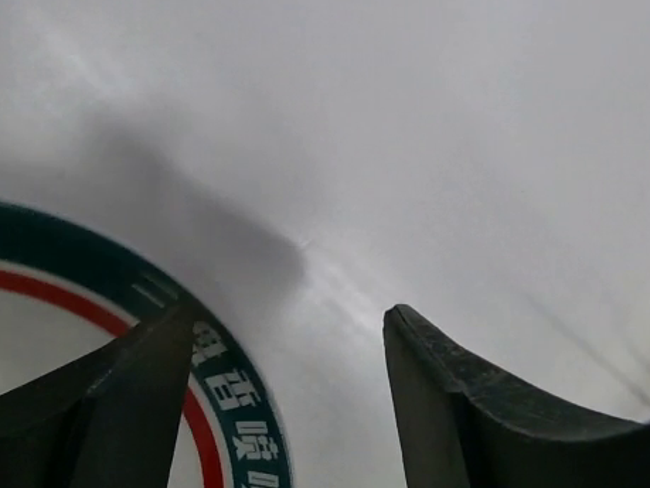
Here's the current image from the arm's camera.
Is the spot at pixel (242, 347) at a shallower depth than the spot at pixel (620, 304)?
yes
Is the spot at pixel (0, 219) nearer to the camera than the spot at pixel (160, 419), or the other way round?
spot at pixel (160, 419)
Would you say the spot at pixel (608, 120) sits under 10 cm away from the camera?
no
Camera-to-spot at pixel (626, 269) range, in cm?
22.9
